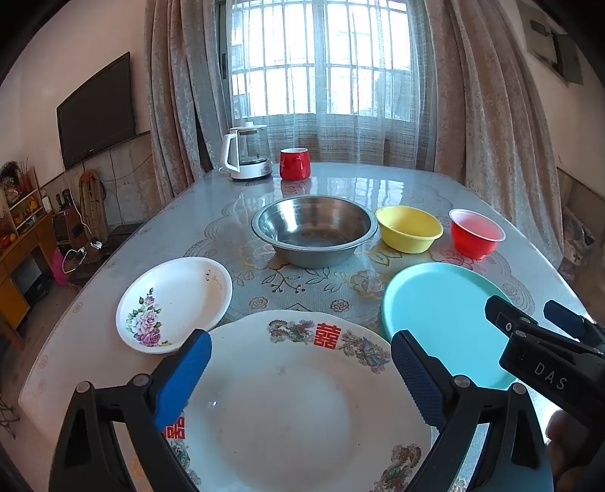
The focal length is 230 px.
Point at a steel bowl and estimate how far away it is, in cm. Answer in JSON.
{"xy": [314, 231], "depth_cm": 38.6}
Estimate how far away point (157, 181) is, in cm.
112.2
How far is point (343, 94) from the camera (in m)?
0.94
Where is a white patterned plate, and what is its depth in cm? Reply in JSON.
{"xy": [301, 402], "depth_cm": 16.2}
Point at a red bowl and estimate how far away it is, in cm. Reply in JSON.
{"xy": [469, 223], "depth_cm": 35.7}
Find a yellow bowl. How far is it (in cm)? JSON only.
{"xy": [414, 224], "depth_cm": 37.8}
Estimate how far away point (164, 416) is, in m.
0.06
